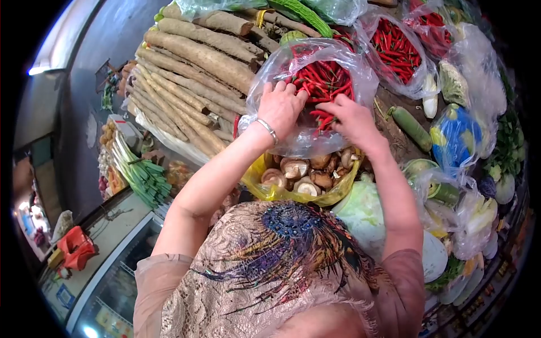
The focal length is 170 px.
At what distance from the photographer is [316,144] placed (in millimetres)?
364

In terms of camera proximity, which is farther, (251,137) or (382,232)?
(382,232)

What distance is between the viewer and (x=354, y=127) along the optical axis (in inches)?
11.45

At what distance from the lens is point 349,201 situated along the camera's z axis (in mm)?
397

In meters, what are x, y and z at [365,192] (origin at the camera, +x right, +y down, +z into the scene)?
(0.217, 0.057, 0.386)

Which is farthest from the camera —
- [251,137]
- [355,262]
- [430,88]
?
[430,88]

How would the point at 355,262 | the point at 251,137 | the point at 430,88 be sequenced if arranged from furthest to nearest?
the point at 430,88
the point at 251,137
the point at 355,262

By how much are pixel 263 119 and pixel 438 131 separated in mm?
533

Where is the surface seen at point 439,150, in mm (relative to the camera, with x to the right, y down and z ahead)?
(514, -59, 365)

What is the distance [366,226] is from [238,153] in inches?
13.20

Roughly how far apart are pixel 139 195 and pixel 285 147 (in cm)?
122.7

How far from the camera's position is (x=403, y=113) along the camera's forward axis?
1.259 ft

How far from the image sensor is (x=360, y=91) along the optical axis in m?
0.313

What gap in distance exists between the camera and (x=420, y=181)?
354 millimetres

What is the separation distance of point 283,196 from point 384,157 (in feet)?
0.803

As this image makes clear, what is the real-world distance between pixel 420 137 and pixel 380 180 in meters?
0.277

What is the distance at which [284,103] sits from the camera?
0.286 metres

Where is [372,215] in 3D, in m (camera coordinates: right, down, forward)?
(0.226, 0.108, 0.355)

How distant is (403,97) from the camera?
407 mm

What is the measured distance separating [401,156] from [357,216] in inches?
10.27

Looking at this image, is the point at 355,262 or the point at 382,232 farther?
the point at 382,232

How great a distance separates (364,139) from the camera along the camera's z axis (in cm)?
28.7
